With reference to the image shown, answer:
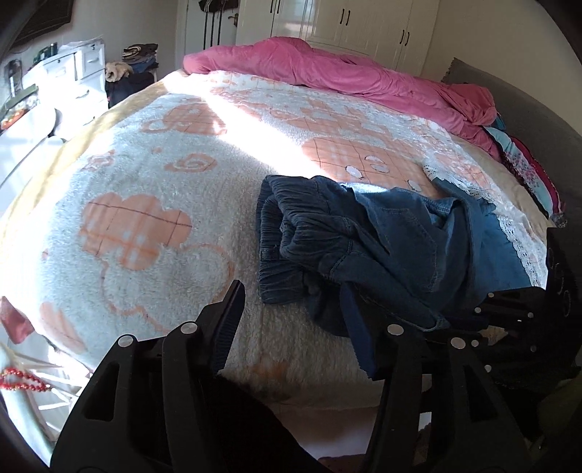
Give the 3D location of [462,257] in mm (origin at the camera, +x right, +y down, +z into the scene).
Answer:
(203, 30, 207)

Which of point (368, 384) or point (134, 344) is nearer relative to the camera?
point (134, 344)

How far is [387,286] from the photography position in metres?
0.146

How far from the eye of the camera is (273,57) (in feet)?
2.083

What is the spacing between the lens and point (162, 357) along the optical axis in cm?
5.7

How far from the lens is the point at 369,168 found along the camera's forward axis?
338 mm

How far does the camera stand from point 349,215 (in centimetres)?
17.8

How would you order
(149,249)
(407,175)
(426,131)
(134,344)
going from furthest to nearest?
(426,131)
(407,175)
(149,249)
(134,344)

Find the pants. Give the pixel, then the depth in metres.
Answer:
[363,239], 0.161 metres

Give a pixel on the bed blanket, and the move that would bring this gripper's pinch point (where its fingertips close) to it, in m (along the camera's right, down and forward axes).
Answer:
[145,181], offset (-0.180, -0.097, 0.100)

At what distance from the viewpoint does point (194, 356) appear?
0.062m

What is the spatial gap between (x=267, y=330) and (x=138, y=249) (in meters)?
0.137

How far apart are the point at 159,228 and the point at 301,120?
1.183ft

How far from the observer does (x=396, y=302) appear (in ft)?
0.467

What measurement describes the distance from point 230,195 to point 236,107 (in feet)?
1.014

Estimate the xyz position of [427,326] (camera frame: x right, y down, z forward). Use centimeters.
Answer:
(10.7, 7.4, 14.0)

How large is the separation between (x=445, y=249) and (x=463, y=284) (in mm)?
50

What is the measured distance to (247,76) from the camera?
57.9 centimetres
